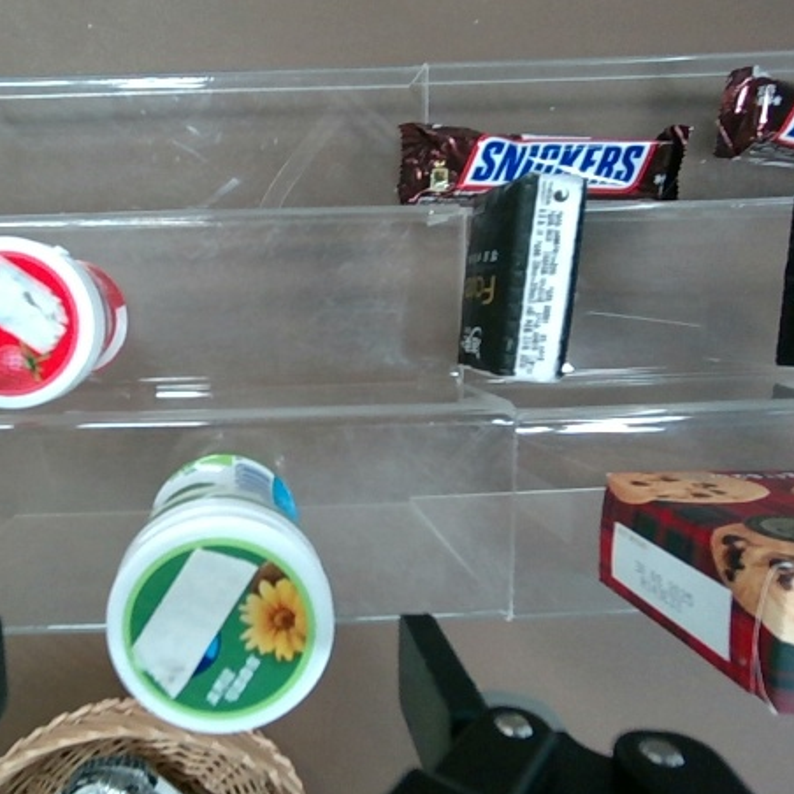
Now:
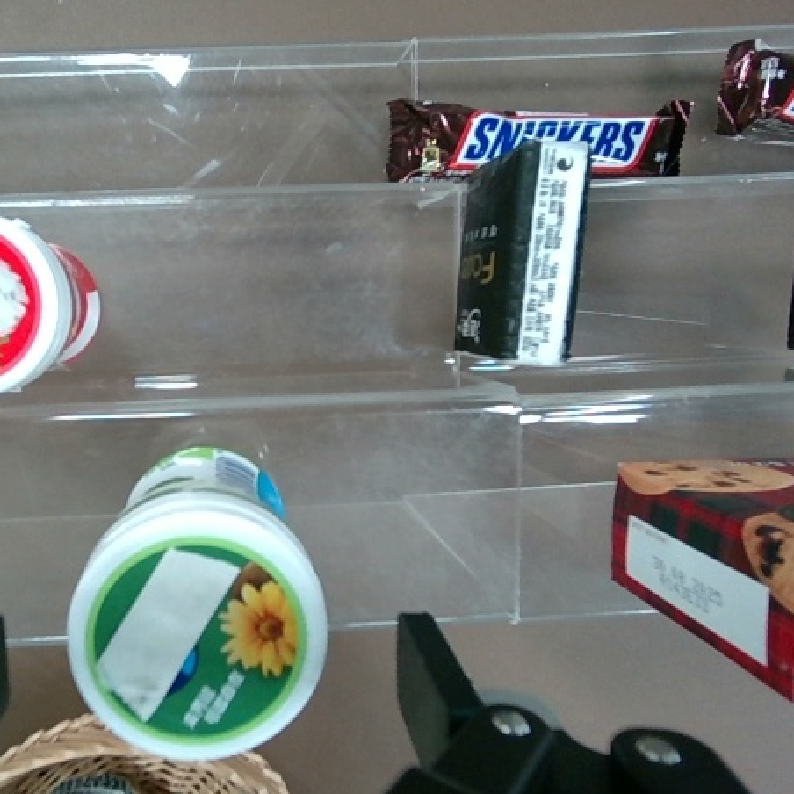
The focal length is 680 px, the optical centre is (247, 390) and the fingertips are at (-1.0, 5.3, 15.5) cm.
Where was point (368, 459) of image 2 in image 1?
[374, 466]
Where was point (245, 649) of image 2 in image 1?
[261, 636]
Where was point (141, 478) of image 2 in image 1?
[166, 482]
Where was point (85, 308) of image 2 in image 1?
[114, 323]
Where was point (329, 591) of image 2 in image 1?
[336, 587]
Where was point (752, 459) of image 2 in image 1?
[732, 471]
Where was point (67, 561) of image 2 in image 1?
[97, 554]
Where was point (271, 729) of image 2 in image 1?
[283, 708]
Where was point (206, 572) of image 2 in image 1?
[228, 569]
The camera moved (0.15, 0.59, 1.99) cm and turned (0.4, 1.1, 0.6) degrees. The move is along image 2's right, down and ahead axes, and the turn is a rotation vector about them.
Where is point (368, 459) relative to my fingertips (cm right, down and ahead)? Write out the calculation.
In image 1: (374, 466)
Lens distortion: small, but the shift is too small to rely on once the turn is undone
Estimated depth ≈ 22.5 cm
Right of the camera = (x - centre x) × depth / focal length = (368 - 247) × 22.5 / 680 = 4.0 cm
Down from the camera = (y - centre y) × depth / focal length = (459 - 390) × 22.5 / 680 = 2.3 cm
Offset = (right, down, depth) - fingertips = (4.0, 2.3, 22.5) - (-1.0, 5.3, 15.5) = (5.0, -3.0, 7.0) cm
Would closing now pinch that exact spot? no
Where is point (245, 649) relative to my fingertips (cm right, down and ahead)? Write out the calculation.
In image 1: (261, 636)
Lens distortion: small
Corrected for the turn = (261, 636) rotated by (-0.4, -1.1, -0.6) degrees = (251, 641)
Parallax in y = 641 - 649 = -8 px, too small to triangulate
Estimated depth ≈ 14.1 cm
Right of the camera = (x - centre x) × depth / focal length = (245 - 247) × 14.1 / 680 = 0.0 cm
Down from the camera = (y - centre y) × depth / focal length = (649 - 390) × 14.1 / 680 = 5.4 cm
Offset = (right, down, depth) - fingertips = (0.0, 5.4, 14.1) - (-1.0, 5.3, 15.5) = (1.0, 0.1, -1.4) cm
Would closing now pinch that exact spot? yes
